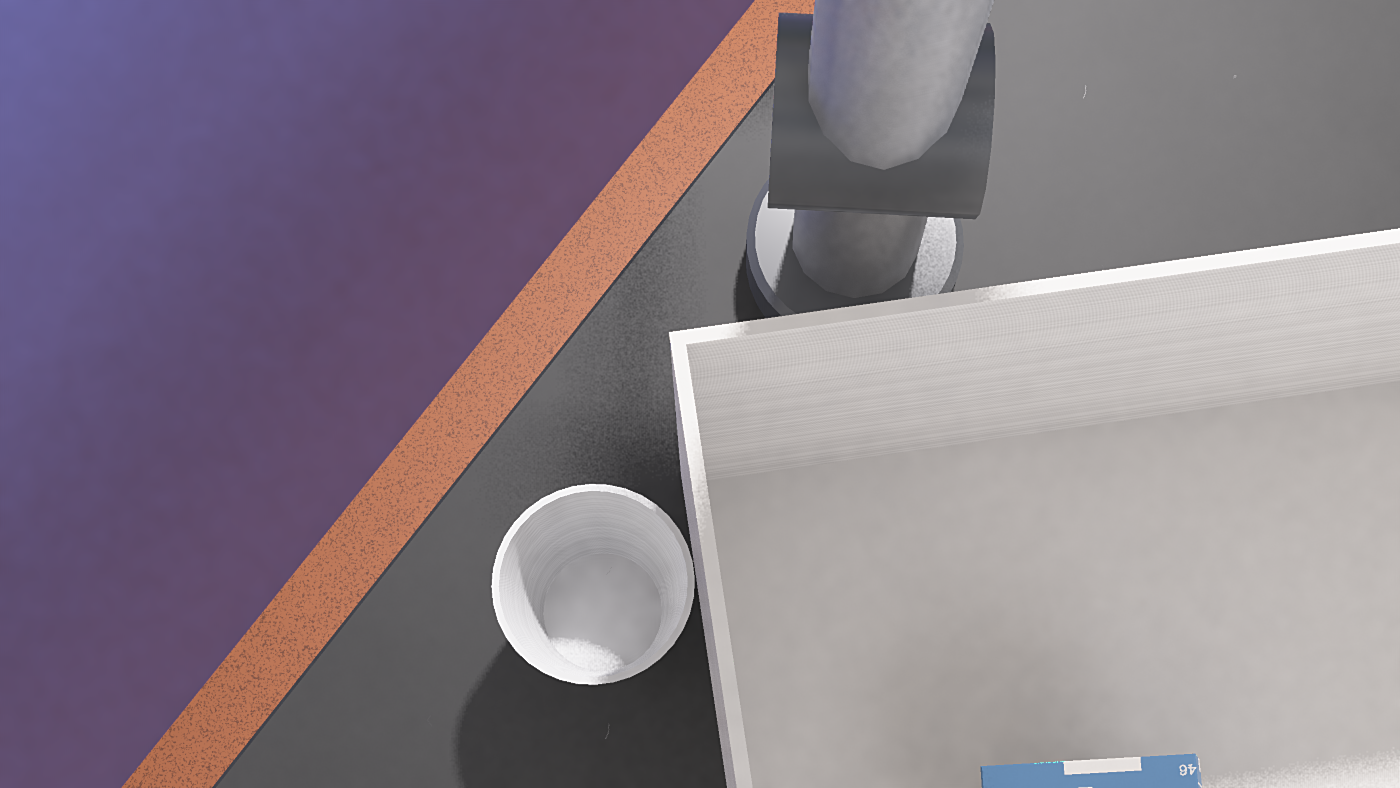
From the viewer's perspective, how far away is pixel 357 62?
3.735ft

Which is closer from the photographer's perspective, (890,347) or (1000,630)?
(890,347)

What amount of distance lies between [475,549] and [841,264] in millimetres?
216

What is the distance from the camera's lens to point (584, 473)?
0.941 metres

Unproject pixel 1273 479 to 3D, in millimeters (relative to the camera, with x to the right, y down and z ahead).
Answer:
(268, 40, 933)

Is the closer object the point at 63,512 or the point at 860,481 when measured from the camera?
the point at 860,481

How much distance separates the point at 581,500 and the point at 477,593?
0.089 meters

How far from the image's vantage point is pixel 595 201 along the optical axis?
1.705m

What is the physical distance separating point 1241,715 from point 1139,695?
4.6cm

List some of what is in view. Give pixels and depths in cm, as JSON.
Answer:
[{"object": "cup", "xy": [593, 584], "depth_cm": 92.2}]

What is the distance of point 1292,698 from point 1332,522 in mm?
85

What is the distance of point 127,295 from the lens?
1.070 meters

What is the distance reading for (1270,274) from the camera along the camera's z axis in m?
0.750

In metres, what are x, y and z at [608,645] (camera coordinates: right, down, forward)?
(-0.042, 0.115, 0.914)

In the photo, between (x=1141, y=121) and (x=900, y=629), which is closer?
(x=900, y=629)

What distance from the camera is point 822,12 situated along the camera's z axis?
0.673 m

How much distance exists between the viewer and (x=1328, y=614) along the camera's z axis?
0.916 m

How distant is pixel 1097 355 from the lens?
0.824 metres
